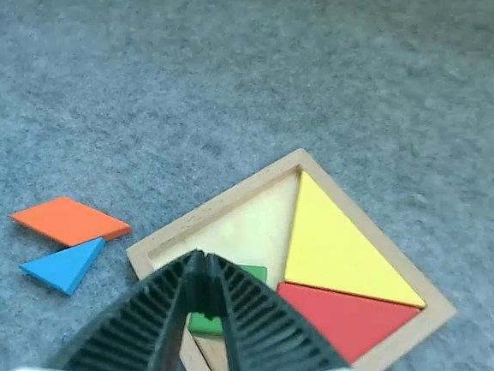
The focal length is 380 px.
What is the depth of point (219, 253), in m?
0.216
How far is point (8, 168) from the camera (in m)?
0.263
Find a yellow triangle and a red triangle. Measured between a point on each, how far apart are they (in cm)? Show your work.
Yellow triangle: pixel (336, 249), depth: about 20.4 cm
Red triangle: pixel (342, 320), depth: about 18.6 cm
Offset across the image: about 3.1 cm
Depth offset = 20.4 - 18.6 = 1.8 cm
Distance = sqrt(offset across the image^2 + depth offset^2) = sqrt(3.1^2 + 1.8^2) = 3.6 cm
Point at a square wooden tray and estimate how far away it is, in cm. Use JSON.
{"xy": [218, 207], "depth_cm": 22.7}
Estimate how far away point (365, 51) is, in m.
0.290
